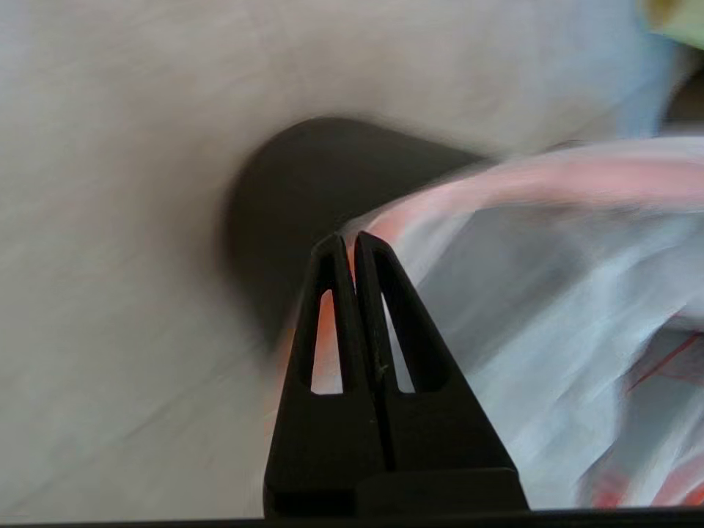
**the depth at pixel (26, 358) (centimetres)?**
33.4 cm or so.

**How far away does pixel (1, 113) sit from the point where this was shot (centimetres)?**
It's 28.2 cm away.

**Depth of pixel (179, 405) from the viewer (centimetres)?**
Around 42.0 cm.

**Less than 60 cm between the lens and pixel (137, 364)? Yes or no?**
Yes.

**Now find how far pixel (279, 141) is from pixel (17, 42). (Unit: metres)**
Roughly 0.191 m in a straight line.

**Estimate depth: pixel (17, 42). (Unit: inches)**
Somewhere near 10.9 in.

